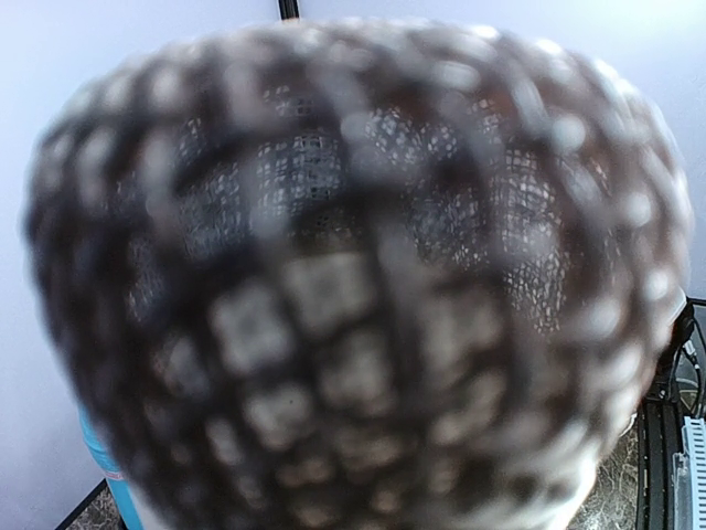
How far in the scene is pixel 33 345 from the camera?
0.378 meters

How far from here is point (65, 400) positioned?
42.0 centimetres

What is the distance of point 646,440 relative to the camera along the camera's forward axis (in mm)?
380

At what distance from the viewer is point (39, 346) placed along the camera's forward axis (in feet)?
1.263

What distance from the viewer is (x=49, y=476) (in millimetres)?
381

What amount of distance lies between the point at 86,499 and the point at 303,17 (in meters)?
1.024

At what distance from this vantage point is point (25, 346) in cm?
36.7

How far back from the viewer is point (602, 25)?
45.6 cm

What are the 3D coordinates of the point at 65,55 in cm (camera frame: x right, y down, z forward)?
(-37.0, -28.0, 35.4)

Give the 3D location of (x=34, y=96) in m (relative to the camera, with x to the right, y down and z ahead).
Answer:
(-0.391, -0.215, 0.333)

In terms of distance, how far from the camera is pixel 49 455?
387mm

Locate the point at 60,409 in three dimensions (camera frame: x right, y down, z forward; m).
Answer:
(-0.406, 0.204, 0.410)

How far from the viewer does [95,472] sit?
45.6 centimetres

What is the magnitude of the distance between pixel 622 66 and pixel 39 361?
3.363 ft

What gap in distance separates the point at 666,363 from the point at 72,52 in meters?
1.001
